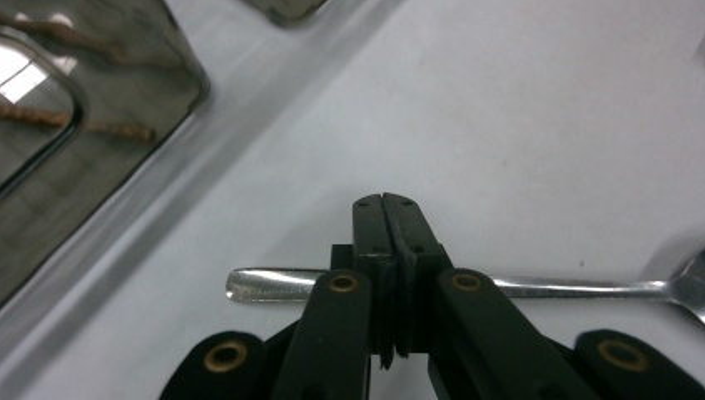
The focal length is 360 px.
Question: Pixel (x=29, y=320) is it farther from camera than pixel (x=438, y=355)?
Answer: Yes

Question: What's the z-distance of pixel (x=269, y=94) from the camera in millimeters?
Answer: 131 millimetres

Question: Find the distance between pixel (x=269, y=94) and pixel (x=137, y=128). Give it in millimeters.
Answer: 44 millimetres

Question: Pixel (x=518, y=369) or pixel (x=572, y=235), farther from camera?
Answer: Pixel (x=572, y=235)

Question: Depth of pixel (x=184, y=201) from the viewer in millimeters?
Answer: 119 millimetres

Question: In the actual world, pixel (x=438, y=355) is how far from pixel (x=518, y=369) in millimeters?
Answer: 23 millimetres

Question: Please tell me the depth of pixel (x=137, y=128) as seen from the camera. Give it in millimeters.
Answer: 110 millimetres

